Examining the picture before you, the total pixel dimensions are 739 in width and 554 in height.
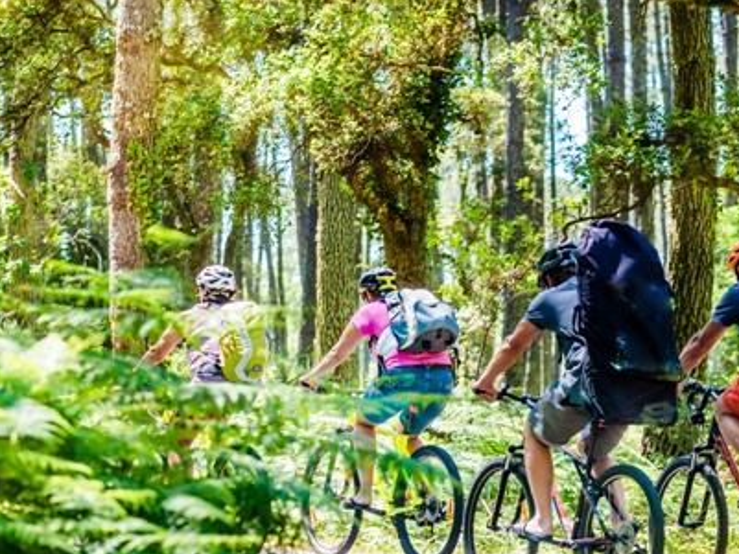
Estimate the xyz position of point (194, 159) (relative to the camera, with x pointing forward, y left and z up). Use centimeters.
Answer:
(4899, 284, 191)

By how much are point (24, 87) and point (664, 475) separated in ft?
105

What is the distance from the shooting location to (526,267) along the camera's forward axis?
41779 mm

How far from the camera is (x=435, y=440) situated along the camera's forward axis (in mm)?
35382

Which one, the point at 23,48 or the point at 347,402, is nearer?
the point at 347,402

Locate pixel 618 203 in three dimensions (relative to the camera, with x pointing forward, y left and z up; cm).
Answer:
(3938, -325, 96)

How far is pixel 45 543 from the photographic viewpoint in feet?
28.3

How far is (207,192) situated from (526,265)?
28.0 metres

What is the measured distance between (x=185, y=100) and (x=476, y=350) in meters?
6.83

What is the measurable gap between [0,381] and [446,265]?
40137mm

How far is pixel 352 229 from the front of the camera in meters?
48.9

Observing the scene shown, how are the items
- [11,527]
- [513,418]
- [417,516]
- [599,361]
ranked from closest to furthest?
[11,527], [599,361], [417,516], [513,418]

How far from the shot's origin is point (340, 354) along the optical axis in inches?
958

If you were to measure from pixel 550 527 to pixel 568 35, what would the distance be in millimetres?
17065

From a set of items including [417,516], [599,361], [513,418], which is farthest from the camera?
[513,418]

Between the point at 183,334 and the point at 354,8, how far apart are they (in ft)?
90.4

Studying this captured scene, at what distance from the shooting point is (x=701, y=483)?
2032cm

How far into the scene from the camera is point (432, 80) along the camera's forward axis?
39.8 metres

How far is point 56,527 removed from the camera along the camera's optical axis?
346 inches

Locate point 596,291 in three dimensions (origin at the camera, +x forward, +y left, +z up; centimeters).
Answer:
(1863, -140, -9)

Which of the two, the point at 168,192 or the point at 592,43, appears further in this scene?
the point at 168,192

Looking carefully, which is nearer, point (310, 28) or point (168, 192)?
point (310, 28)

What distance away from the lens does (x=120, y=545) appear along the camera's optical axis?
929 centimetres
